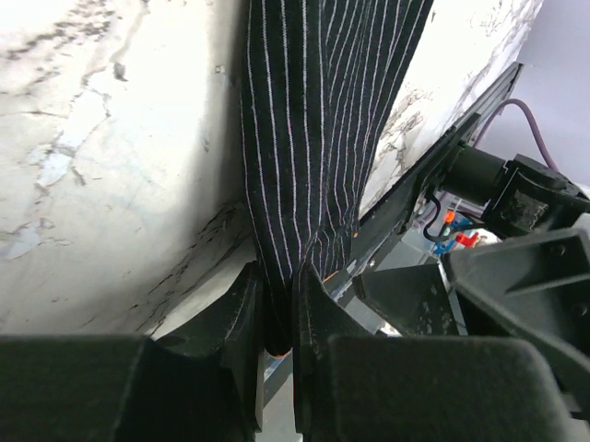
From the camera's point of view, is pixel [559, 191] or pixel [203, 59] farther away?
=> pixel [559, 191]
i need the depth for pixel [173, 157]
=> 0.100 m
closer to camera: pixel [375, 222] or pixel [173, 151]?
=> pixel [173, 151]
